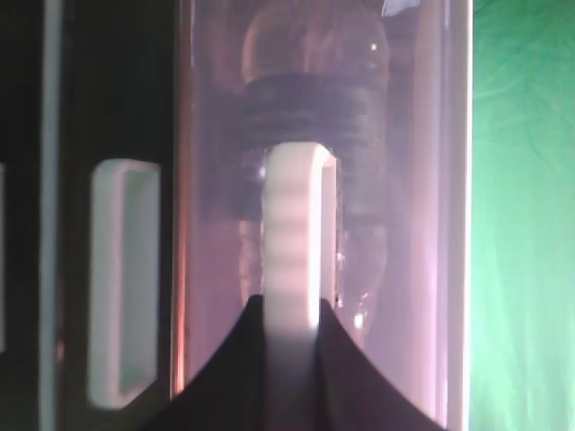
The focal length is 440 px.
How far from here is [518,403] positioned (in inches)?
15.63

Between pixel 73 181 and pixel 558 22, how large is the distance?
400 millimetres

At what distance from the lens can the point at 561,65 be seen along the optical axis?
1.243 ft

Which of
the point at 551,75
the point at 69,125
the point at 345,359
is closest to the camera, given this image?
the point at 345,359

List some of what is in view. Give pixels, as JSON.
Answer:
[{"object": "water bottle", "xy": [315, 108]}]

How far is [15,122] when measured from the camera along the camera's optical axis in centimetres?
23.6

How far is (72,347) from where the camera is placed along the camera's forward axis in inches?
8.91

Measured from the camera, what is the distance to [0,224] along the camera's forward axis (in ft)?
0.765

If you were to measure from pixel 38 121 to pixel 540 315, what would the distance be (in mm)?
409

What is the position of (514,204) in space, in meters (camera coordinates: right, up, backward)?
(0.195, -0.004, -0.386)

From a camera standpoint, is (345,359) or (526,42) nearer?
(345,359)

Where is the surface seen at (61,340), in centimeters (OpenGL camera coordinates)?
(-11.6, -7.2, -22.7)

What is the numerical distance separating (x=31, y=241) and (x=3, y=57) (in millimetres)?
101

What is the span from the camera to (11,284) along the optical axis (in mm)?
232

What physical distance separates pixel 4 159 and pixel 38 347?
0.101m

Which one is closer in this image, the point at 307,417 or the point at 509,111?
the point at 307,417

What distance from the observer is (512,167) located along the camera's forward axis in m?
0.386

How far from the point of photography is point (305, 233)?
0.319 ft
